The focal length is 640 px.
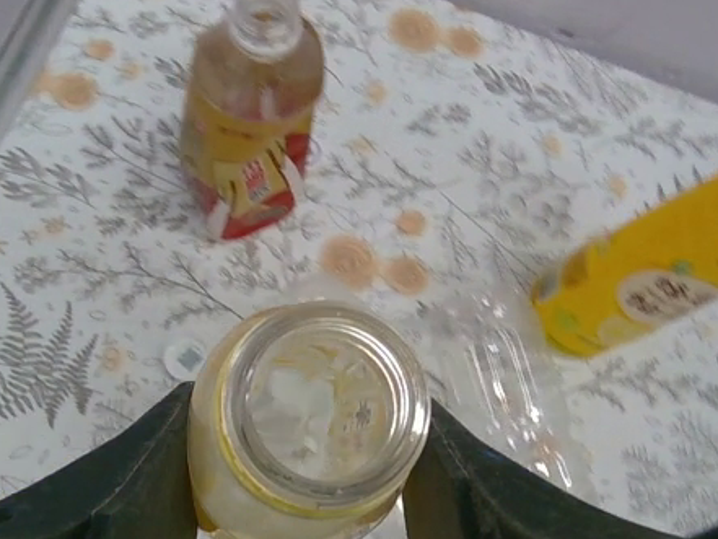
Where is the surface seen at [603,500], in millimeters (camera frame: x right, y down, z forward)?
(157, 149, 410)

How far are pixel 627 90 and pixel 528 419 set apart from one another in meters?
0.284

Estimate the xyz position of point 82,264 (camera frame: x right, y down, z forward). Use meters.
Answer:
(-0.176, -0.003, 0.395)

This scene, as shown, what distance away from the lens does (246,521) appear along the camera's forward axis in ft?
0.367

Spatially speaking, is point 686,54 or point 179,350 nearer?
point 179,350

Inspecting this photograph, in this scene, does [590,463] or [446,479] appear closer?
[446,479]

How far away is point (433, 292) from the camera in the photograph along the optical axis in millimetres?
437

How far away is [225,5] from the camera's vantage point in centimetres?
48.6

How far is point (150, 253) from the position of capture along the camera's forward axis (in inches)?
16.01

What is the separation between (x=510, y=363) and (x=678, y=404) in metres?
0.122

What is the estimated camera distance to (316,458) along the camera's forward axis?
0.369 ft

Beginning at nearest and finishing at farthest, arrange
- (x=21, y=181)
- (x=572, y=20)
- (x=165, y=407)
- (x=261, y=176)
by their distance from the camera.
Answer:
(x=165, y=407) → (x=261, y=176) → (x=21, y=181) → (x=572, y=20)

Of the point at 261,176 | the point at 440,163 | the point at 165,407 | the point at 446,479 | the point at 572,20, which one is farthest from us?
the point at 572,20

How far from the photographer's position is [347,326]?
0.392 feet

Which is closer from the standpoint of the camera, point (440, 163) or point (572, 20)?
point (440, 163)

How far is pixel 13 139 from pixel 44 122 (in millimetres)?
23

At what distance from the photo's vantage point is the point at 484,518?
0.075 meters

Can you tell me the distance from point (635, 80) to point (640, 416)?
271 millimetres

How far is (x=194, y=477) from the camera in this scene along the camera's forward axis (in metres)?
0.117

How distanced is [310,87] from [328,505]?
0.775ft

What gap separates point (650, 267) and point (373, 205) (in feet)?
0.612

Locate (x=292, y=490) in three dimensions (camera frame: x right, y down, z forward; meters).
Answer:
(-0.011, 0.037, 0.105)

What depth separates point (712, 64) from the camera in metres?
0.531
